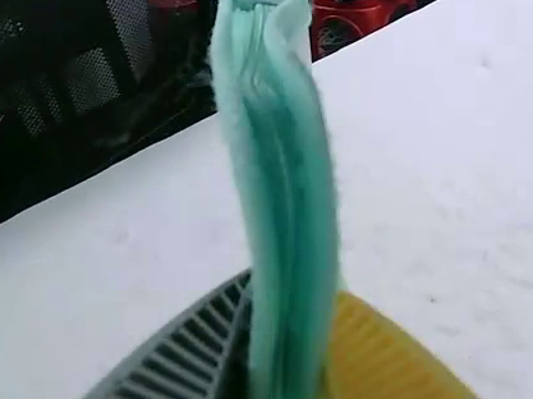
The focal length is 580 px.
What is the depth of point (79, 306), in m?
0.382
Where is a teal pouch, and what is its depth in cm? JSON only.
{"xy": [267, 100], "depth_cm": 11.0}
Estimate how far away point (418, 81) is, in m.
0.544
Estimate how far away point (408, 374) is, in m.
0.101
